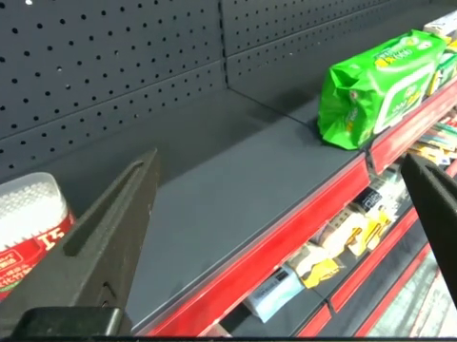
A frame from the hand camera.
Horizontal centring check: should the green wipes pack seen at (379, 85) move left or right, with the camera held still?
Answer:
Left
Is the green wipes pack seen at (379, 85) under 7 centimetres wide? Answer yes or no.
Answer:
No
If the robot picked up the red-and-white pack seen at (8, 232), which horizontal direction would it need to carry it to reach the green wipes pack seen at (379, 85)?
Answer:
Right
